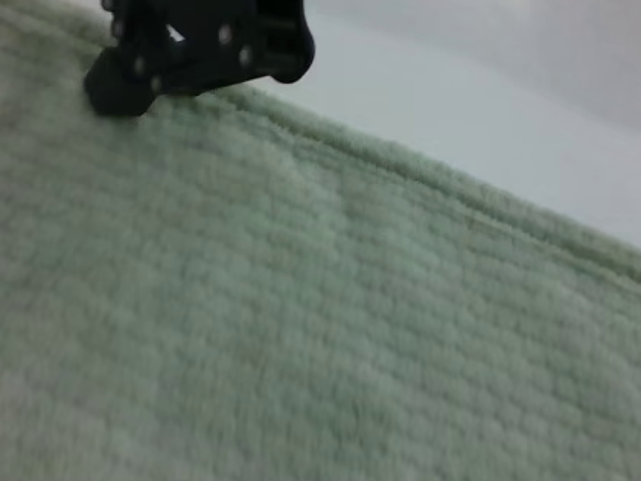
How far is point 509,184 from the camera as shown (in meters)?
0.352

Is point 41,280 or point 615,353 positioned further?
point 615,353

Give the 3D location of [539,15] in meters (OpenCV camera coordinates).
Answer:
(0.096, -0.099, 0.423)

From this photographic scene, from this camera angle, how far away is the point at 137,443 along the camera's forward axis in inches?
9.64

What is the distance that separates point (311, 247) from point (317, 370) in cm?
4.6

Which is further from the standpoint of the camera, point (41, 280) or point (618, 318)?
point (618, 318)

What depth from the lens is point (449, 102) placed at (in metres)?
0.371

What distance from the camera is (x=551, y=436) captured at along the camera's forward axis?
28.7cm

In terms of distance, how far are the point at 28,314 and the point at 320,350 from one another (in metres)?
0.087

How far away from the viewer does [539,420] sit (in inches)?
11.41

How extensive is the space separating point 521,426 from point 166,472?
0.110 m

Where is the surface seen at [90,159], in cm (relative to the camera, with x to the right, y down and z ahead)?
(-7.4, -2.6, 29.7)

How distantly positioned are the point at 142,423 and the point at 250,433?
0.099 feet

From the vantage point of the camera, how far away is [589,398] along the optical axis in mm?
300

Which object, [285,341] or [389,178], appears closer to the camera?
[285,341]

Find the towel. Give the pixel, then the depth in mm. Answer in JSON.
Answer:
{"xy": [239, 396], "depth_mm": 263}

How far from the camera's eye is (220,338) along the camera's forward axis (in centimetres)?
27.2

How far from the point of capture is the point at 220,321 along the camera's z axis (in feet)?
0.904
